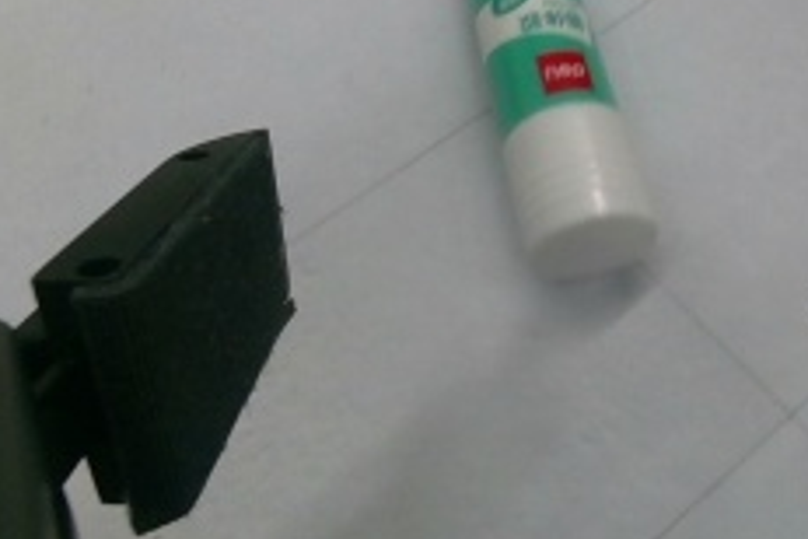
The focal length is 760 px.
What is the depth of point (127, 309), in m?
0.069
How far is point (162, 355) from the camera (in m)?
0.074
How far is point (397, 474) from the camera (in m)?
0.138
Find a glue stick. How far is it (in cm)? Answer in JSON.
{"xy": [582, 201], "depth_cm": 13.6}
